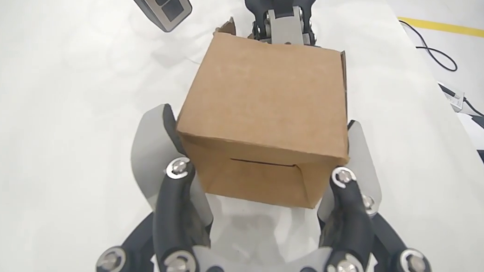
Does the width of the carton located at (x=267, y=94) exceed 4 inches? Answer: no
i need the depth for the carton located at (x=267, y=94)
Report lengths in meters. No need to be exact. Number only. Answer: 0.11
